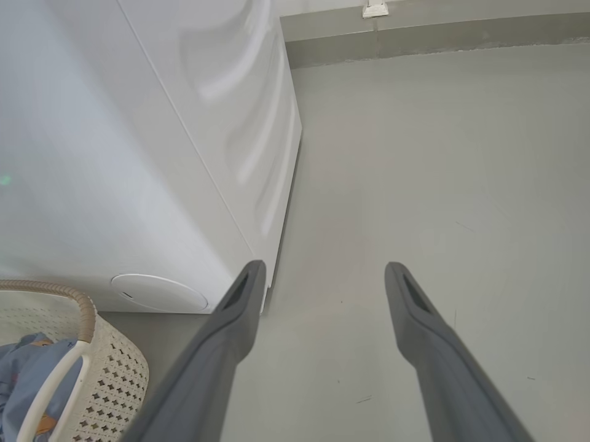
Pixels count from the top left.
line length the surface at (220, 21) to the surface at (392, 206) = 13.4 in.
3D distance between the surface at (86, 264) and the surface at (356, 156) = 17.7 in.
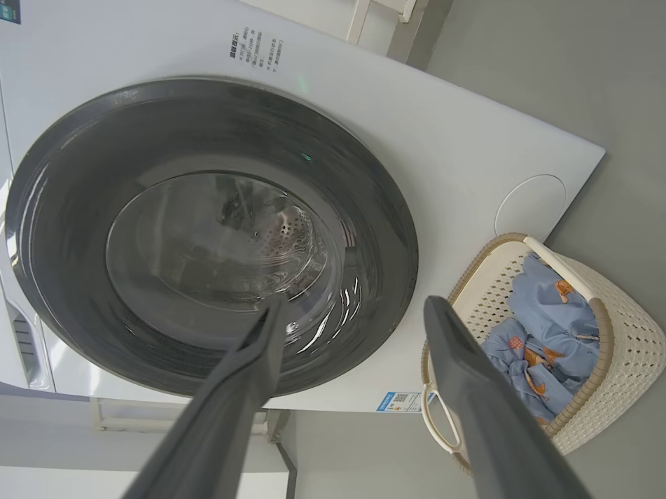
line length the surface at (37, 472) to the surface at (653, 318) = 99.5 in.
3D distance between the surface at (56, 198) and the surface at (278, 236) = 9.7 in.
